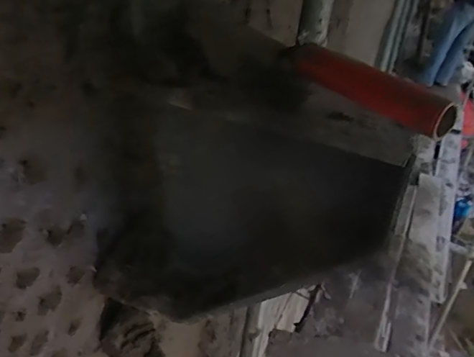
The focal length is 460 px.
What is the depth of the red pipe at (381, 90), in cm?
40.5
